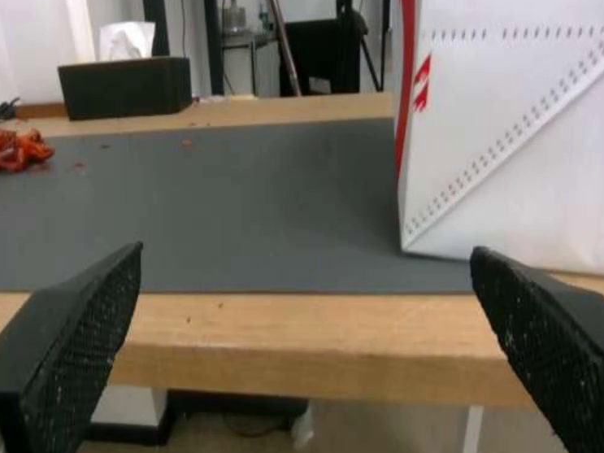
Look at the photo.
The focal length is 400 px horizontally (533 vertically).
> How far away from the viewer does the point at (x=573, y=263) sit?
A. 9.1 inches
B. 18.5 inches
A
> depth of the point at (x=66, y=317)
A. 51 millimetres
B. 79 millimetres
B
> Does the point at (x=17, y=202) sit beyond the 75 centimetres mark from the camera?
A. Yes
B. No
B
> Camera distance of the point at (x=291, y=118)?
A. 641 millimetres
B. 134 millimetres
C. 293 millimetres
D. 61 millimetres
A
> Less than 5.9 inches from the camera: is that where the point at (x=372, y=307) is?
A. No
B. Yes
A
